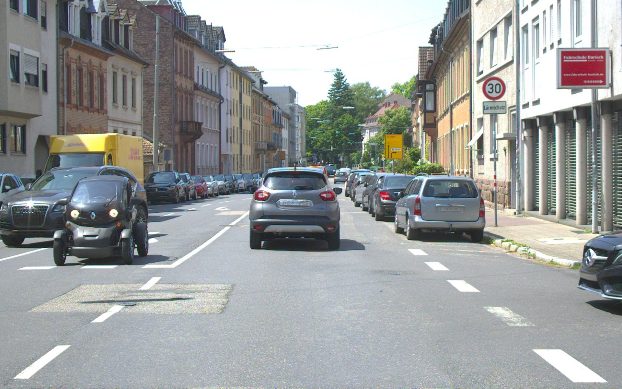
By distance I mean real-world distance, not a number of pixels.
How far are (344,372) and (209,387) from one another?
122 cm

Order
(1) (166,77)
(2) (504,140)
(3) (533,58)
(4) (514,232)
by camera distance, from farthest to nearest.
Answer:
1. (1) (166,77)
2. (2) (504,140)
3. (3) (533,58)
4. (4) (514,232)

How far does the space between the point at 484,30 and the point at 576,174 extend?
1720 cm

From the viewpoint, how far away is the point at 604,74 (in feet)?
71.4

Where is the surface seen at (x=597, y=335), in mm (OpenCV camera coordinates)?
(2732, 1367, 10501)

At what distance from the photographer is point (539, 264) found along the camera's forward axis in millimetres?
18328

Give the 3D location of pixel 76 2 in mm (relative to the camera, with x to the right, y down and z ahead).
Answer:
(-11021, -8834, 52560)

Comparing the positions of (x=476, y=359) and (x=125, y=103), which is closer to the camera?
(x=476, y=359)

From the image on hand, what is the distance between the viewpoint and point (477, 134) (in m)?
47.7

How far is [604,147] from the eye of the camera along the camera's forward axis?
23030 mm

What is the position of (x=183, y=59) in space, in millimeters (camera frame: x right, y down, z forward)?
(-9003, -9309, 79477)

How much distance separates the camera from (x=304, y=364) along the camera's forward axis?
29.2 ft

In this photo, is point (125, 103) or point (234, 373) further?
point (125, 103)

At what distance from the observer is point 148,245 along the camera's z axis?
1945 centimetres

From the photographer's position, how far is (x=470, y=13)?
5021 centimetres

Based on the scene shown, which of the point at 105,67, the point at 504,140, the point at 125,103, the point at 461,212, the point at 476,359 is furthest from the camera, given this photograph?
the point at 125,103

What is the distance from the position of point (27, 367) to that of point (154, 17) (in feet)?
238

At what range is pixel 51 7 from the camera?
153ft

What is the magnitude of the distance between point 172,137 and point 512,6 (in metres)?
46.0

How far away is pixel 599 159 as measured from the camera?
25623 mm

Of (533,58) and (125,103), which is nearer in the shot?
(533,58)

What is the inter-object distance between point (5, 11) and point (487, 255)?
1091 inches

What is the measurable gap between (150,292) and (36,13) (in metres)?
33.4
